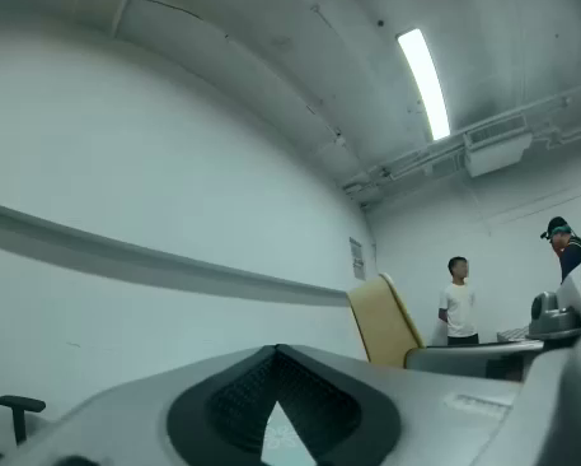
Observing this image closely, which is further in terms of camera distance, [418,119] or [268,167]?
[418,119]

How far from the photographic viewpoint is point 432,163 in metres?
2.592

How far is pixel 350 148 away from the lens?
229.9 cm

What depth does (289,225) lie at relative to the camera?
1700 mm

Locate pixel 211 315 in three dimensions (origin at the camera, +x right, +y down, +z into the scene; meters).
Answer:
(-0.492, 0.515, 1.072)

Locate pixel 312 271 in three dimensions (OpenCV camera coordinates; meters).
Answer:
(0.203, 0.355, 1.746)

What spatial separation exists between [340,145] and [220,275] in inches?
79.32

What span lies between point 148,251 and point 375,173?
290.5 cm

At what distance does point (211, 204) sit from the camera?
1167 mm

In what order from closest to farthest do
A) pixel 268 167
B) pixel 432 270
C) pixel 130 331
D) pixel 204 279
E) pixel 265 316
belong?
pixel 130 331 < pixel 204 279 < pixel 265 316 < pixel 268 167 < pixel 432 270

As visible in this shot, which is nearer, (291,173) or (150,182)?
(150,182)

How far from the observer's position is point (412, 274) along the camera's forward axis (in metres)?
2.748

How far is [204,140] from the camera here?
128.2 centimetres

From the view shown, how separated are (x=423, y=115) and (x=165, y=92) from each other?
2.696 meters

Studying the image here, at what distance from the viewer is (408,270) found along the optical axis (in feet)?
9.197

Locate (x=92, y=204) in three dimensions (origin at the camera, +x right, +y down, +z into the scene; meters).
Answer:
(-0.926, -0.168, 0.637)

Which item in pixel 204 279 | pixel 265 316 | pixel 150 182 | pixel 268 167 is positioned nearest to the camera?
pixel 150 182

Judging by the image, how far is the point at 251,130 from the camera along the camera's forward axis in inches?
69.13

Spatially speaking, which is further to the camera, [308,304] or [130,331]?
[308,304]

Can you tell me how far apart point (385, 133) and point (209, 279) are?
8.524ft

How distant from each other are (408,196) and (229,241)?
3176mm

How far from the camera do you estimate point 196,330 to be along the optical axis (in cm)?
96.0

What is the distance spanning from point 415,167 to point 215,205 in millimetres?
2911
